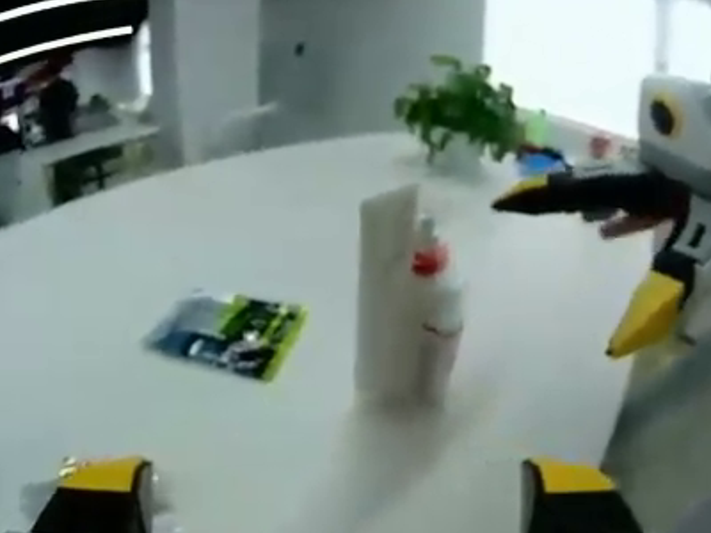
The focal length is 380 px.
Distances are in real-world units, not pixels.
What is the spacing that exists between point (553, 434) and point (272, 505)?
0.807ft

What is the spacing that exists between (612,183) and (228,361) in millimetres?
372

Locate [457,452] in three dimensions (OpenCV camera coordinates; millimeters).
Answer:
(85, 149, 272)

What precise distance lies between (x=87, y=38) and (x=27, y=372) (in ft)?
17.888

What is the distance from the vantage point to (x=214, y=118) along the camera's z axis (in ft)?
8.805

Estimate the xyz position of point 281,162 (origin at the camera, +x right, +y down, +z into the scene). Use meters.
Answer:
(-0.216, -0.311, 1.083)

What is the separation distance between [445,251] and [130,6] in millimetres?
5774

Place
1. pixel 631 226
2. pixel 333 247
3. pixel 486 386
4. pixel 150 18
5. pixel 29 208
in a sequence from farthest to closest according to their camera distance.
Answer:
pixel 150 18, pixel 29 208, pixel 333 247, pixel 486 386, pixel 631 226

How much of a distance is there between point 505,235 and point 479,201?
192 millimetres

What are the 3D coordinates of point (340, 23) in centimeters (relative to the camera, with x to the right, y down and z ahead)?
(-10.4, -205.7, 272.6)

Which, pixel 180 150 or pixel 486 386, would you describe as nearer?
pixel 486 386

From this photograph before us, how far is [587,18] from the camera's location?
5.214 feet

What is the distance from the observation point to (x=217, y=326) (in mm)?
398

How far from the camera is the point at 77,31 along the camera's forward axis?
321.4 centimetres

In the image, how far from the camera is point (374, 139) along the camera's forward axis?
150.0 cm

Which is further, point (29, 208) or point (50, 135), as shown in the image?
point (50, 135)

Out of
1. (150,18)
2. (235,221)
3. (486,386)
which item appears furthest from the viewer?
(150,18)

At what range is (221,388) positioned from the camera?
32.3 centimetres

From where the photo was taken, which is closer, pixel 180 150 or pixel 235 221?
pixel 235 221

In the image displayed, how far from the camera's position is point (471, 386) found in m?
0.338

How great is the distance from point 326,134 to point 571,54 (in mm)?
2191

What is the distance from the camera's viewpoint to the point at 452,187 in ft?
3.053

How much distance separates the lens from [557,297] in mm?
486
